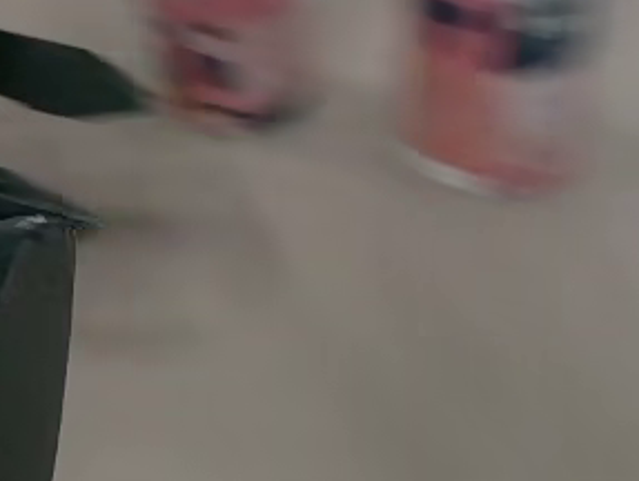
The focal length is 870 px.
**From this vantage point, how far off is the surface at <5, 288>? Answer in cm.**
7.4 cm

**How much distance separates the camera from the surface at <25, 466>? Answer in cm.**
8.1 cm

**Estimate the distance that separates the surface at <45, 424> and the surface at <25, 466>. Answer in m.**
0.008 m

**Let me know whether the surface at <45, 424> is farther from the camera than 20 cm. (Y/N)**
N

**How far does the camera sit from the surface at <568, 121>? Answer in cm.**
31.9 cm

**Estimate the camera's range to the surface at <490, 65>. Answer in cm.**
29.5 cm

